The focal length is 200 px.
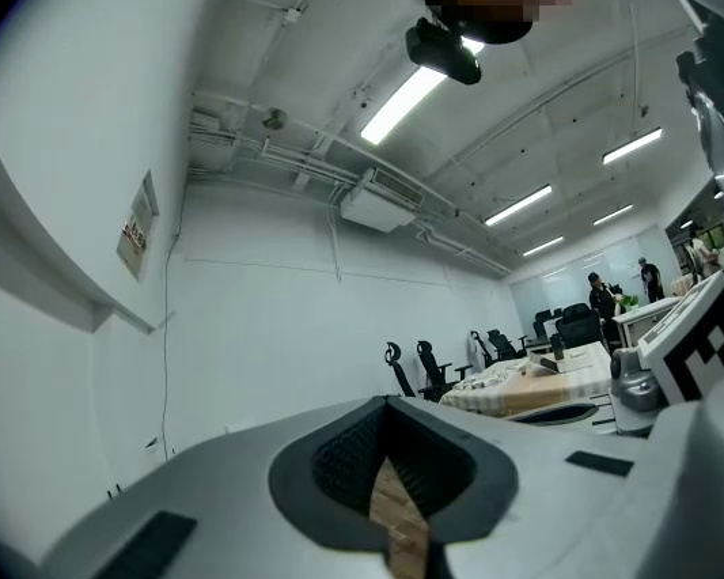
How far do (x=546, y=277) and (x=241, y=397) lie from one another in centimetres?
724.3

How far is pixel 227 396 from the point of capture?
135.0 centimetres

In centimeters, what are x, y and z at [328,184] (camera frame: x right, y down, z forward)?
(-45.0, -136.1, 251.1)

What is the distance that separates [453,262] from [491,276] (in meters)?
2.150

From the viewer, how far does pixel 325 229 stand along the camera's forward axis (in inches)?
95.55

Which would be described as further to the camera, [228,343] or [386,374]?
[386,374]

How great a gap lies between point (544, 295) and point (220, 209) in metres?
7.337

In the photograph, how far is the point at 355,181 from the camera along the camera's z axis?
86.36 inches

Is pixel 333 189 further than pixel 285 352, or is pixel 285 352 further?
pixel 333 189

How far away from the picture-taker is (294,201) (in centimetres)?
228.7

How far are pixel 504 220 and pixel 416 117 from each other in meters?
3.643

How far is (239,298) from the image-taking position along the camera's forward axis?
1660 mm

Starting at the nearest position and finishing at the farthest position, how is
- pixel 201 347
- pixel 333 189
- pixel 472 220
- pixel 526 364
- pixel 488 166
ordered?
pixel 526 364
pixel 201 347
pixel 333 189
pixel 488 166
pixel 472 220

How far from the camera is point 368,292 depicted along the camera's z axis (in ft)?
8.186

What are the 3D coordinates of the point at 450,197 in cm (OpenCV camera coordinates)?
(152.0, -163.2, 326.1)

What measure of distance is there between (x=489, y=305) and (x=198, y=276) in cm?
547.1

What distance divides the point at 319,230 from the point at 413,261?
1.596 m

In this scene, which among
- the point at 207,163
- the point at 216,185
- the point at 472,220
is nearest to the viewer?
the point at 207,163

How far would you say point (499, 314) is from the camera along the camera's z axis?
475.9cm

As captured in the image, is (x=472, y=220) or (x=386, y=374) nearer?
(x=386, y=374)

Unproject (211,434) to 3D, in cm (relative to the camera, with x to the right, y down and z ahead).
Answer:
(-116.6, 106.7, 116.9)

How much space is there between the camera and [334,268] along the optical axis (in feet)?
7.630

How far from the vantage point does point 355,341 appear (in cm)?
216.5
